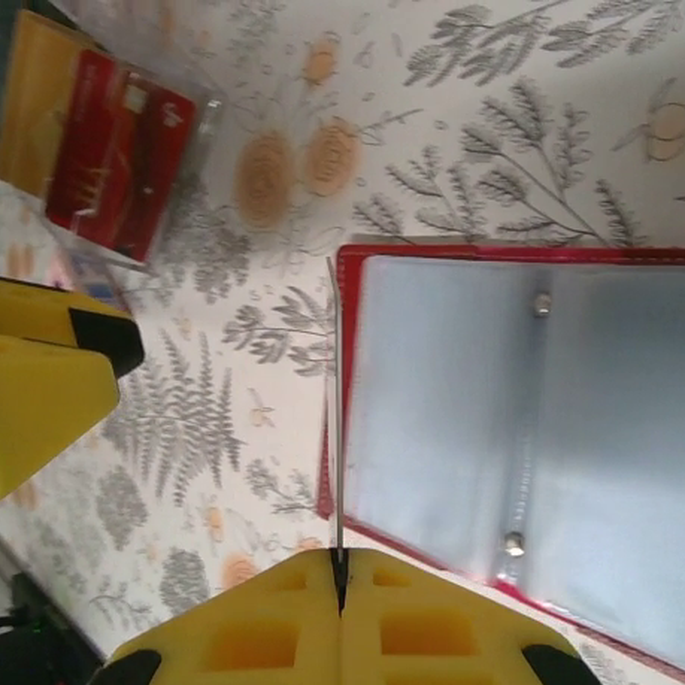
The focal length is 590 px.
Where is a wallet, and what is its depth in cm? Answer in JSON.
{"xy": [575, 421], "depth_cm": 15.3}
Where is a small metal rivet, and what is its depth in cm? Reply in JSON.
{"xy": [512, 540], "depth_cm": 16.8}
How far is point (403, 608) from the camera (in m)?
0.07
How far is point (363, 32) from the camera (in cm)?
20.9
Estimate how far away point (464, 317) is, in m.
0.18
